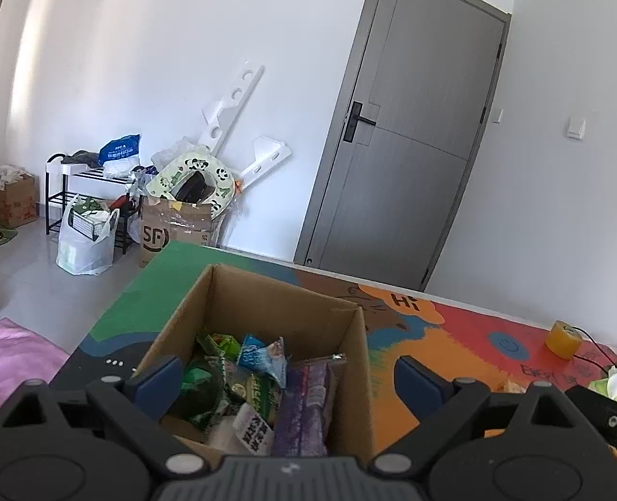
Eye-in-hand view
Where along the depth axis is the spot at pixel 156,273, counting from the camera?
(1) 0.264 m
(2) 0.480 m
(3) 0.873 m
2

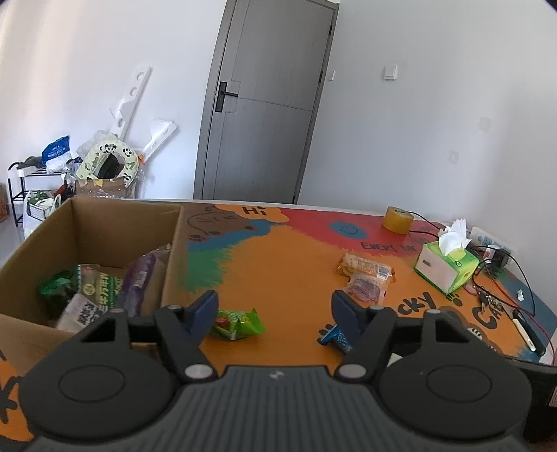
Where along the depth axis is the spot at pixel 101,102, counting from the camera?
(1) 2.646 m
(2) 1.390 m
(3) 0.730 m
2

